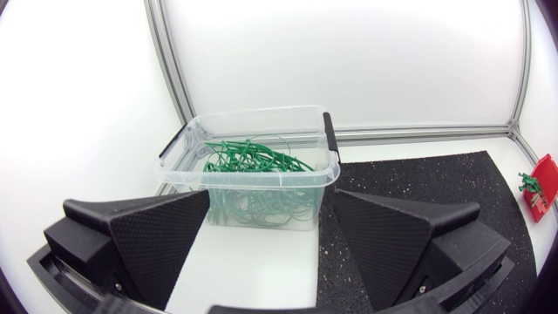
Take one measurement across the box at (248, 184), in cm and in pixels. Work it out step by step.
True size ≈ 23.0 cm
Edges: (248, 111), (248, 226)
Size in pixels = 226 − 111 = 115 px
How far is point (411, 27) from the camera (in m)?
0.344
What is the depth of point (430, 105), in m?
0.452
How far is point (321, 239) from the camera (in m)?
0.311
